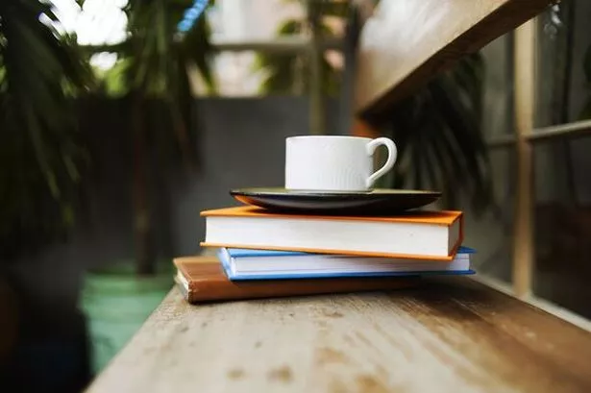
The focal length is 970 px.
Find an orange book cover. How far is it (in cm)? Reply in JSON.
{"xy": [402, 217], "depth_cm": 74.7}
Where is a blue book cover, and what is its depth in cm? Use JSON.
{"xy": [314, 275], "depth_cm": 77.8}
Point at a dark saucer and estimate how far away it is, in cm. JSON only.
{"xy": [337, 201], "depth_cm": 75.5}
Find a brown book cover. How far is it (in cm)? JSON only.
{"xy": [224, 289], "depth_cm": 76.3}
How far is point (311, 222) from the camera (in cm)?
76.5
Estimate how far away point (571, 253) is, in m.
1.007
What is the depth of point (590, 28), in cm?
90.5
